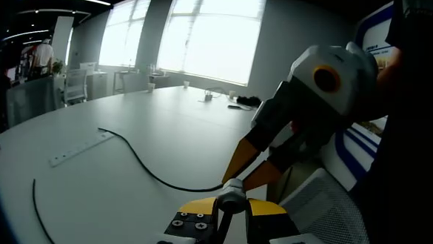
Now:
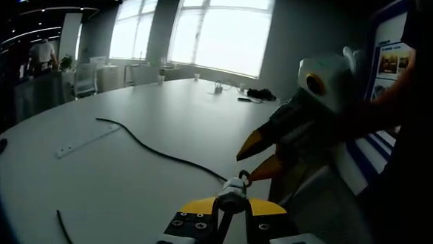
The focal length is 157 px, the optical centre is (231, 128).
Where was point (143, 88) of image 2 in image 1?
[135, 96]
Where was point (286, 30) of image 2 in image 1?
[275, 37]
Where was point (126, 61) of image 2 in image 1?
[115, 67]
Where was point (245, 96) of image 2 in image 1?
[235, 103]
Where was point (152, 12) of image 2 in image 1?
[142, 19]
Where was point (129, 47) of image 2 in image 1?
[119, 53]
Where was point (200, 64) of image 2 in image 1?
[189, 71]
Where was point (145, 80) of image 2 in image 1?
[135, 87]
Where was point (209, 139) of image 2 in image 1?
[202, 147]
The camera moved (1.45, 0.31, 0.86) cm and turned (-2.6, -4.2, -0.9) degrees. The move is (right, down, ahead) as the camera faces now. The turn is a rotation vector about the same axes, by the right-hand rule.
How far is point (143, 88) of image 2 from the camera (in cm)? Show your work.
Match in image 1: (135, 96)
Lens distortion: too large to triangulate
Estimated depth ≈ 110.4 cm
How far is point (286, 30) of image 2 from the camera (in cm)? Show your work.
Match in image 1: (275, 37)
Lens distortion: too large to triangulate
Estimated depth ≈ 196.5 cm
